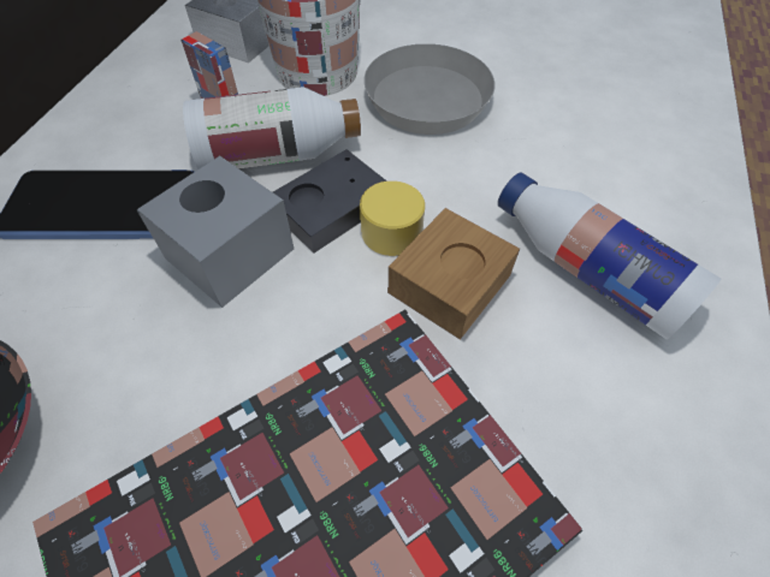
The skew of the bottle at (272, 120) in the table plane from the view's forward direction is 78°.
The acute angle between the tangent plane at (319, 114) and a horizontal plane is 47°.
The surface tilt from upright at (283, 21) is 2°.
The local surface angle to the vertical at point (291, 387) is 90°.
